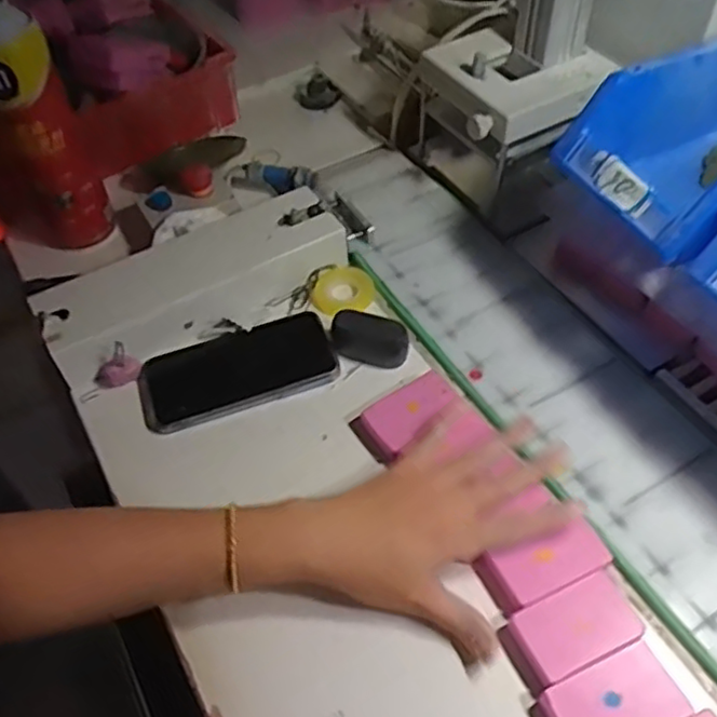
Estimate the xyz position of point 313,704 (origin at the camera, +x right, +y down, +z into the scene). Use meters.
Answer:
(-0.026, 0.200, 0.408)

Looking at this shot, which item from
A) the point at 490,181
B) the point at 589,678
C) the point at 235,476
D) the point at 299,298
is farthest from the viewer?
the point at 490,181

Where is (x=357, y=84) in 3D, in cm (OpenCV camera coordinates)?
(-0.1, -33.3, 86.6)

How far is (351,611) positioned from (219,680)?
0.286ft

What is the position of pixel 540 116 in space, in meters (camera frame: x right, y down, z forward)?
(0.151, -0.201, 0.592)

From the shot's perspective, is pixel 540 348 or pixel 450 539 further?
pixel 540 348

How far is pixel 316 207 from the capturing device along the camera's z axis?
637mm

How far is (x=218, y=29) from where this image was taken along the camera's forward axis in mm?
840

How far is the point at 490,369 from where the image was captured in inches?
21.31

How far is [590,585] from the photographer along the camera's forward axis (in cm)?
42.7

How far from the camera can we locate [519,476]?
18.23 inches

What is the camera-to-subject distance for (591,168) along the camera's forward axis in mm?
478

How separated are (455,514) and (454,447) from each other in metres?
0.047

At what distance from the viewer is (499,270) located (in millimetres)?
620

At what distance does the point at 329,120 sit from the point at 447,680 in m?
0.609

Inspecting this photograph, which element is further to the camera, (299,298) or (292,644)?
(299,298)

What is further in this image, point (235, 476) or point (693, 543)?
point (235, 476)

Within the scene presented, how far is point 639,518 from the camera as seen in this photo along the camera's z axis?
1.520 ft

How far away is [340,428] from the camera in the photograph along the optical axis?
0.530m

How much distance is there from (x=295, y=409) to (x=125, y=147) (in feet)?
1.268

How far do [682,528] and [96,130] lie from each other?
0.609 m

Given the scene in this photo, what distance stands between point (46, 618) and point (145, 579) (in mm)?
57

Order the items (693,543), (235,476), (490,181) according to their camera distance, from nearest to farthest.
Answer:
(693,543) → (235,476) → (490,181)
